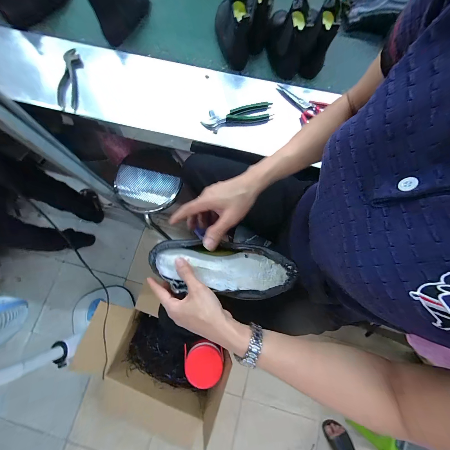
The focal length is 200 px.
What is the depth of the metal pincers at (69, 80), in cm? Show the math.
Opposite edges: (72, 48), (64, 111)
Physical span across the line of sight ~ 17.5 cm
Apparent span = sqrt((72 - 64)**2 + (111 - 48)**2) = 64 px
Distance = focal length * physical span / apparent span = 200 * 17.5 / 64 = 54.7 cm
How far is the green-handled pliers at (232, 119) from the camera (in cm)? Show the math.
Opposite edges: (201, 124), (268, 112)
Physical span across the line of sight ~ 18.1 cm
Apparent span = sqrt((268 - 201)**2 + (124 - 112)**2) = 68 px
Distance = focal length * physical span / apparent span = 200 * 18.1 / 68 = 53.2 cm
